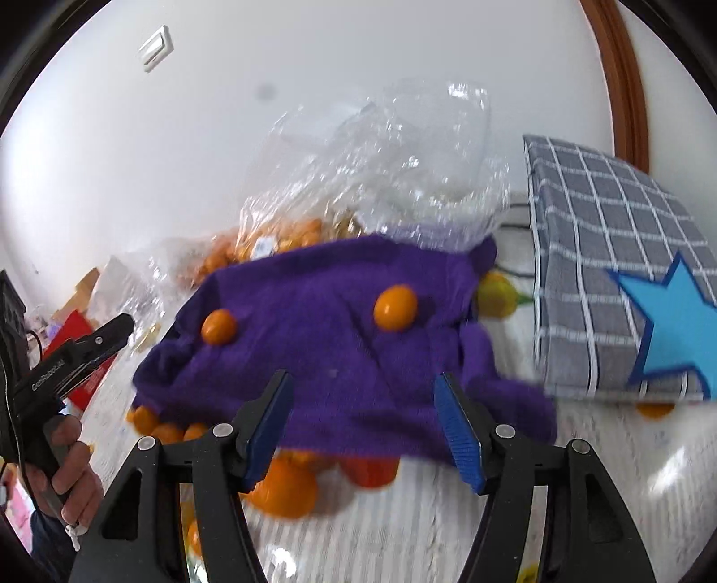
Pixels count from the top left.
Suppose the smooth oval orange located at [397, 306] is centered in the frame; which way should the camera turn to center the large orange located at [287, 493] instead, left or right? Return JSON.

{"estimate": "left"}

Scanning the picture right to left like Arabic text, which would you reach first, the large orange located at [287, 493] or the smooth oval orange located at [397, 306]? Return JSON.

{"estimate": "the smooth oval orange"}

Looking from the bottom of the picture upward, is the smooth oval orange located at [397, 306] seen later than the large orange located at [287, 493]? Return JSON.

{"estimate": "yes"}

